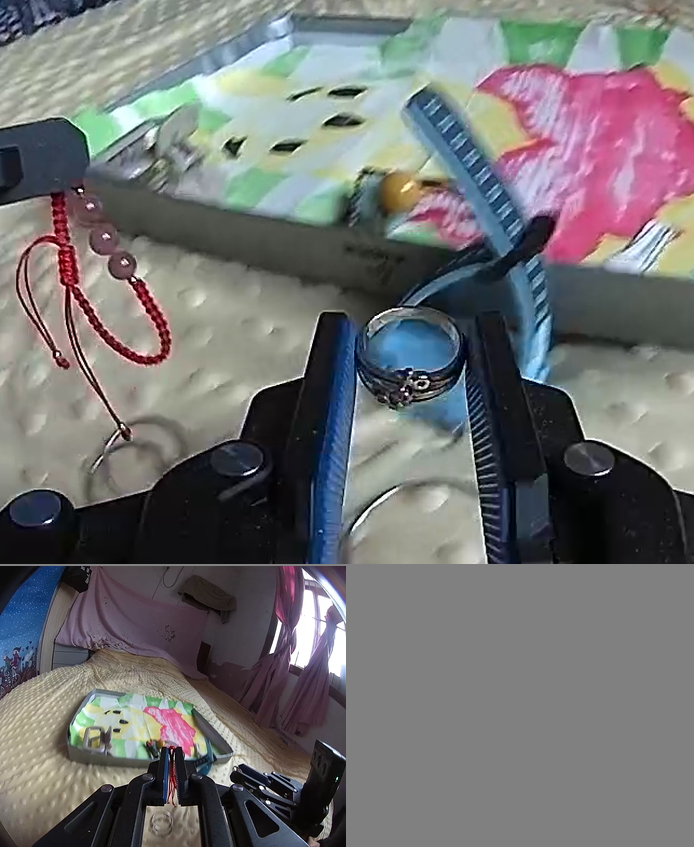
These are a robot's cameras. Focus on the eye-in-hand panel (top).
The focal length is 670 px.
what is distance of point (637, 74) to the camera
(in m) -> Maybe 0.365 metres.
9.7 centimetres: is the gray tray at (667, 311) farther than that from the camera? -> Yes
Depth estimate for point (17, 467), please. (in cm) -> 20.0 centimetres from the camera.
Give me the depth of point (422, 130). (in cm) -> About 17.2 centimetres from the camera.
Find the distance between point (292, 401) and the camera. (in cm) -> Estimated at 9.7 centimetres.
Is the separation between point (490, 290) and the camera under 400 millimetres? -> Yes
